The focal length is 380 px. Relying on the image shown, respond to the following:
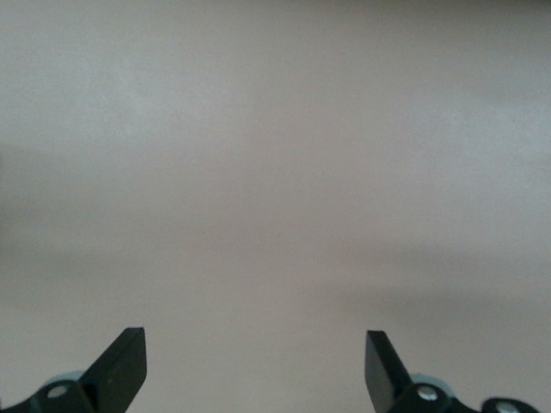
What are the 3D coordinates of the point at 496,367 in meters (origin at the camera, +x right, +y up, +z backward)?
(0.351, -0.256, -0.582)

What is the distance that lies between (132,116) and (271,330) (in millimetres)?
388

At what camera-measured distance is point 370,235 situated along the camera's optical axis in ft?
1.85

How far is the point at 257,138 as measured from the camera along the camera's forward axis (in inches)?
21.80

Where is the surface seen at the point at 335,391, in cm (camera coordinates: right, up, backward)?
(9.7, -29.6, -59.6)

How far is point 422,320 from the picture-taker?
57.8cm

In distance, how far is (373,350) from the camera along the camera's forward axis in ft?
0.43

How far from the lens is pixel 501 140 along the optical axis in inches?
21.30

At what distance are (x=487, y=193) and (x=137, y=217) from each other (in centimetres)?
53.0

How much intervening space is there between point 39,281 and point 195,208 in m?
0.28

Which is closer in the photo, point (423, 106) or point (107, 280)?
point (423, 106)

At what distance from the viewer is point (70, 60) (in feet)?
1.80

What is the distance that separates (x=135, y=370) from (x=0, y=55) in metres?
0.61

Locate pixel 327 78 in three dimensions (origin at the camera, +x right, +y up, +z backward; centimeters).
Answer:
(7.5, 18.7, -54.0)

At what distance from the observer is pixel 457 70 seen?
53.2 centimetres

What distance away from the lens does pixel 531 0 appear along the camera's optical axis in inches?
20.35

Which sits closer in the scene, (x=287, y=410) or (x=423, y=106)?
(x=423, y=106)

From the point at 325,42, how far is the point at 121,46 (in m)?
0.30

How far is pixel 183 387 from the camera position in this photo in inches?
23.80

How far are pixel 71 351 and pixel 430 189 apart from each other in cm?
61.8
